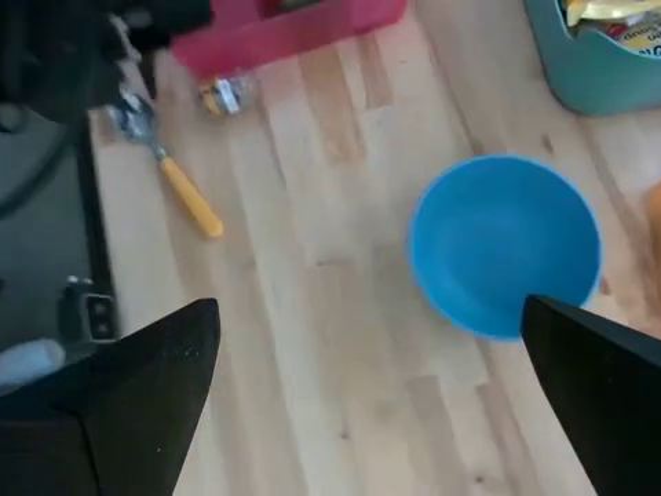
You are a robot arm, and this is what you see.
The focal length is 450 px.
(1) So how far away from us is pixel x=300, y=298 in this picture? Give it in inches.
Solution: approximately 16.7 inches
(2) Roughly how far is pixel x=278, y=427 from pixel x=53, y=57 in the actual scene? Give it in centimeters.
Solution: approximately 32.3 centimeters
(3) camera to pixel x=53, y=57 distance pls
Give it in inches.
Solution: approximately 9.3 inches
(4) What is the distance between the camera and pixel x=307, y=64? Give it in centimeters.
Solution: approximately 47.4 centimeters
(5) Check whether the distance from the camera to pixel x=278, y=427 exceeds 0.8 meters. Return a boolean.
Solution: false
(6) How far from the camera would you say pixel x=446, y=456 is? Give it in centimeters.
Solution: approximately 38.5 centimeters
